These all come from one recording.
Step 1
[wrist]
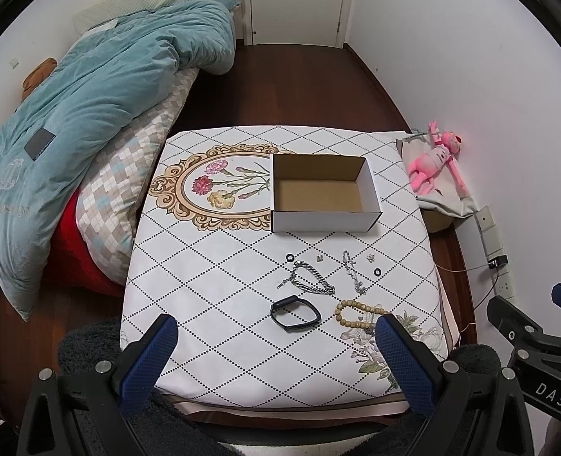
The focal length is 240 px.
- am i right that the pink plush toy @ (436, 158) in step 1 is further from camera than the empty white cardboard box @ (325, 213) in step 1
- Yes
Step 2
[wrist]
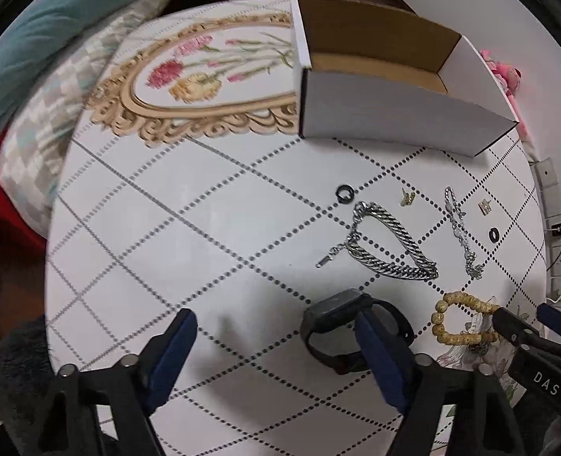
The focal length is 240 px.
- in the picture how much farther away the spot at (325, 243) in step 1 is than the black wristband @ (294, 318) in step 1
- 59 mm
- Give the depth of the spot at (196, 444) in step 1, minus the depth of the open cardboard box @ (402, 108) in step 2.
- 88 mm
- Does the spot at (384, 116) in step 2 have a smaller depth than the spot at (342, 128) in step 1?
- Yes
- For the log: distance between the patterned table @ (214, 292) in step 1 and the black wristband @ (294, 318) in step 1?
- 133 mm
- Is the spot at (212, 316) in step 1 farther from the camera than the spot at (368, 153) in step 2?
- Yes
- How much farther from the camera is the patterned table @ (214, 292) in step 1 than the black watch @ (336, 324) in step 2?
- 242 mm
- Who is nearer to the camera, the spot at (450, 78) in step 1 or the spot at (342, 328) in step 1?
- The spot at (342, 328) in step 1
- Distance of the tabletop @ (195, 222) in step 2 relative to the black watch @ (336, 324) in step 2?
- 115 mm
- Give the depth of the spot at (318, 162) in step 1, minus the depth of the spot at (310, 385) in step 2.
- 288 mm
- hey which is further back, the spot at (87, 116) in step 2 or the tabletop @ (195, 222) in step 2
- The spot at (87, 116) in step 2
